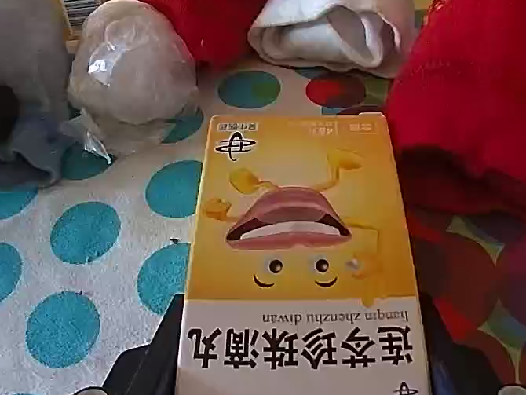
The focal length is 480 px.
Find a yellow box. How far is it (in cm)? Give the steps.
Pixel: (301, 271)
Edges: (186, 284), (415, 276)
Span in pixels = √((415 - 186)² + (284 - 276)²) = 229 px
True span ≈ 5.0 cm
Depth = focal length · true span / span in pixels = 480 · 5.0 / 229 = 10.5 cm
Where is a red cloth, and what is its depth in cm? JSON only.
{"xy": [482, 90], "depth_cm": 12.5}
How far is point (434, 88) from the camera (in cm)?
13.0
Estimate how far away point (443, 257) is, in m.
0.139
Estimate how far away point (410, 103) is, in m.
0.133
